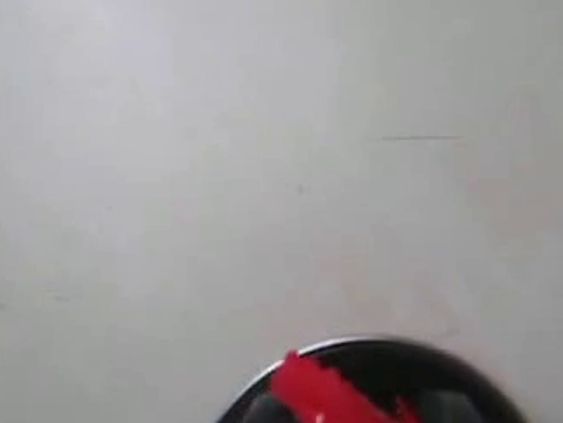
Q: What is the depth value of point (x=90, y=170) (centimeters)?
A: 26.6 centimeters.
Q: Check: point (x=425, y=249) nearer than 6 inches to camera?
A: No.
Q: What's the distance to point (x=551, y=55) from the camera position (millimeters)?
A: 242 millimeters.
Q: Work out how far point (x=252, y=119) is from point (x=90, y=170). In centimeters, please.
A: 5.1 centimeters.
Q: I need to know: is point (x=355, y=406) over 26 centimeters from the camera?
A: No.
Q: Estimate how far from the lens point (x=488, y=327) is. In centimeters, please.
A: 22.6 centimeters.
